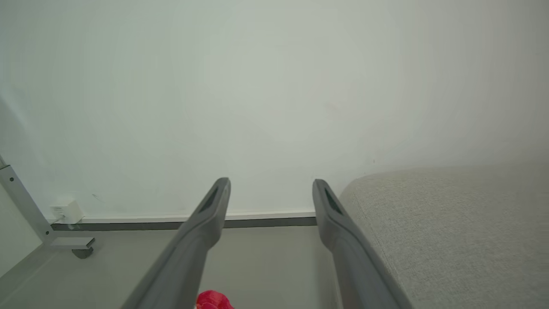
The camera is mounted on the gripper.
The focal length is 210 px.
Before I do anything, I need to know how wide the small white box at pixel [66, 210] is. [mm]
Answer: Roughly 92 mm.
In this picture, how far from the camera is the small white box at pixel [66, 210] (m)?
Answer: Roughly 0.777 m.
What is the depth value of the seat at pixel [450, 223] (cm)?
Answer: Roughly 27.0 cm.
